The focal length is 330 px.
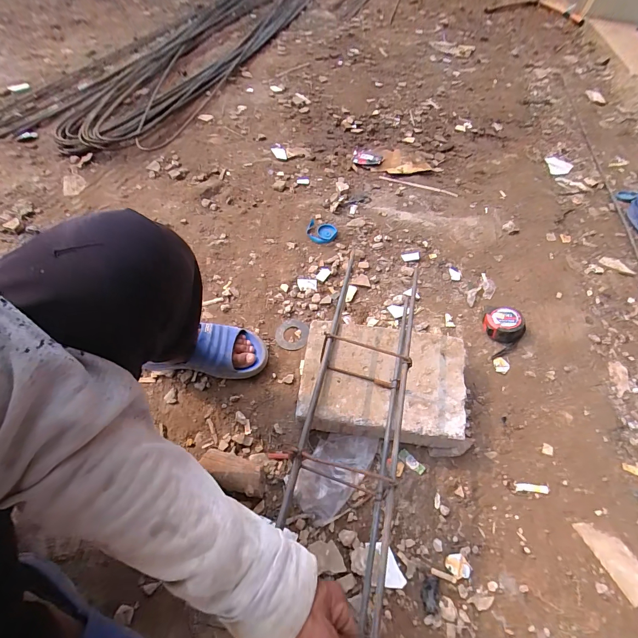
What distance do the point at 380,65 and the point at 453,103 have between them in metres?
0.625

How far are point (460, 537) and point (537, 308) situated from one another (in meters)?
0.534

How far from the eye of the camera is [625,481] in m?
0.570

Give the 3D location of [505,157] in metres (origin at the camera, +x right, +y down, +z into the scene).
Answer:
(0.669, -0.578, 1.191)

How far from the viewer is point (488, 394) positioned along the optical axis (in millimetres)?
664

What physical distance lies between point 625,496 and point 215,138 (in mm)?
1411

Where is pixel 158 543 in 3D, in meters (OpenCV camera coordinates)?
(-0.137, 0.191, 0.283)

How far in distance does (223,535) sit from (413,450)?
397 millimetres

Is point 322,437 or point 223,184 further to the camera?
point 223,184

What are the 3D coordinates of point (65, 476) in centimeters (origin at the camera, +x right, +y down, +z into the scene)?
(-19.6, 12.2, 25.7)

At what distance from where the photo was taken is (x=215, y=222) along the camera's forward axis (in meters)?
0.949

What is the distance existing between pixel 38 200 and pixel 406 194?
1.073 meters

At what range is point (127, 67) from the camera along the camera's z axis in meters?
1.455

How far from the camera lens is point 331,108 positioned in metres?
1.408

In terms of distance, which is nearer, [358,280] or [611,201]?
[358,280]

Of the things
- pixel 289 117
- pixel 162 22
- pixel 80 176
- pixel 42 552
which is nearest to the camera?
pixel 42 552

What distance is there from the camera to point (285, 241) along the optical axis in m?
0.911

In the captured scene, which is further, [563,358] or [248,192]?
[248,192]

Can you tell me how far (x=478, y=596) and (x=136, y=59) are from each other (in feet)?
6.870

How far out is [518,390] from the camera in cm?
66.7

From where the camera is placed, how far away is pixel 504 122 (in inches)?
55.53

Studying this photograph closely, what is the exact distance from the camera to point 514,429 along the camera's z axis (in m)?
0.622

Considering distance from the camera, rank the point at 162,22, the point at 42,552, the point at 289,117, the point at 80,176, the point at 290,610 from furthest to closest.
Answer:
the point at 162,22 → the point at 289,117 → the point at 80,176 → the point at 42,552 → the point at 290,610
